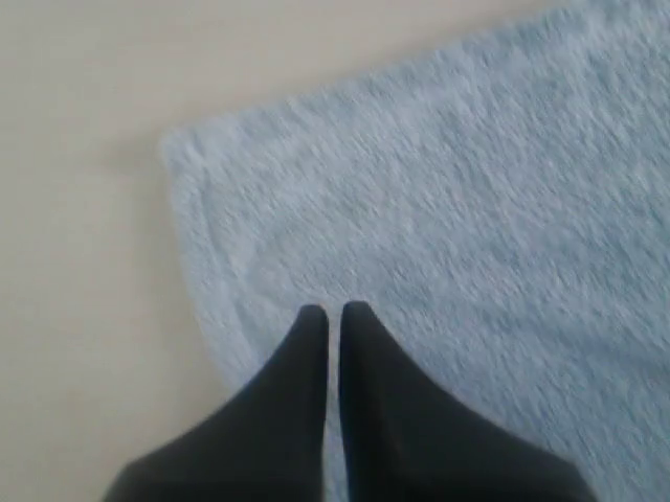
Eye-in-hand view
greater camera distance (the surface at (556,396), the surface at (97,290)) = surface at (97,290)
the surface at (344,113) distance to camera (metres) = 0.22
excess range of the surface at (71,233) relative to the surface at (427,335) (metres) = 0.04
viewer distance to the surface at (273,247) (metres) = 0.23
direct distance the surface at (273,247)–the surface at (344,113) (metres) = 0.07
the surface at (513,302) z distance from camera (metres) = 0.20
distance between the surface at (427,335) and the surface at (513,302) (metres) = 0.04
